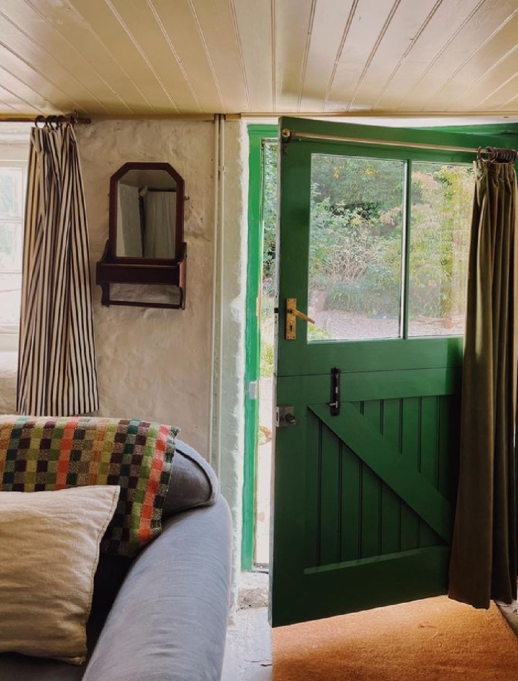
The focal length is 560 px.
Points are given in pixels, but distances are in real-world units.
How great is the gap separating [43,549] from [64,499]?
136mm

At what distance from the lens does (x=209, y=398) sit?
2.42 m

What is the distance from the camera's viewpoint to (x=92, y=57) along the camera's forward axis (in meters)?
1.72

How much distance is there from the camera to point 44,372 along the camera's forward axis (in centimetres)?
225

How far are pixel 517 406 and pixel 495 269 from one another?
58cm

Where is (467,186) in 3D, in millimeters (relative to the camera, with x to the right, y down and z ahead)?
(853, -631, 2291)

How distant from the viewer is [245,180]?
245 centimetres

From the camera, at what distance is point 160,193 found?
7.71ft

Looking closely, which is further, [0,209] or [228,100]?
[0,209]

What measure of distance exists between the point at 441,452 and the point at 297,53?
161 cm

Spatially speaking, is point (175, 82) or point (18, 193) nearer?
point (175, 82)

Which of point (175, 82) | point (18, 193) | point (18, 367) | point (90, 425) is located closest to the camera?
point (90, 425)

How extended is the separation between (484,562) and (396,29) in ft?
6.32

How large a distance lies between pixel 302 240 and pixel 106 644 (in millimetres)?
1467

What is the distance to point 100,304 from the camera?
2.40 metres

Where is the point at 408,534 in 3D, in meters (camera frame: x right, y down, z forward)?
(0.62, 0.80, 2.31)

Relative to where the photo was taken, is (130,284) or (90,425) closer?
(90,425)

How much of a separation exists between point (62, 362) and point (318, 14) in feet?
5.14

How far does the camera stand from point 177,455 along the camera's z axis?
1570 millimetres

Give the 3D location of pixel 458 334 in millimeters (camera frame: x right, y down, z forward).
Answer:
(834, -24, 2342)

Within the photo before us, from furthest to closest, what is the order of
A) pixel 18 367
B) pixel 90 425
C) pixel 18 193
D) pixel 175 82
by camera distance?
1. pixel 18 193
2. pixel 18 367
3. pixel 175 82
4. pixel 90 425

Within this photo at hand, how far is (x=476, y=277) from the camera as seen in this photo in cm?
220

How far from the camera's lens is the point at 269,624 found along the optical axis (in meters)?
2.29
